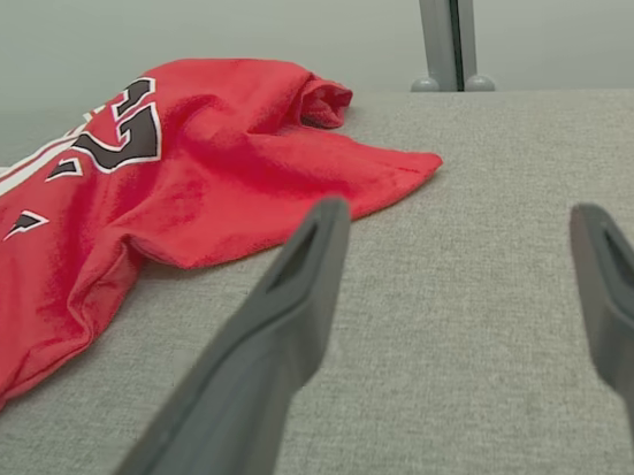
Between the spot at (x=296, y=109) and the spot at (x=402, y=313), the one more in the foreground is the spot at (x=402, y=313).
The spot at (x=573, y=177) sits 287 mm from the camera.
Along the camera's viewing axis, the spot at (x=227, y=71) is 388 mm out.
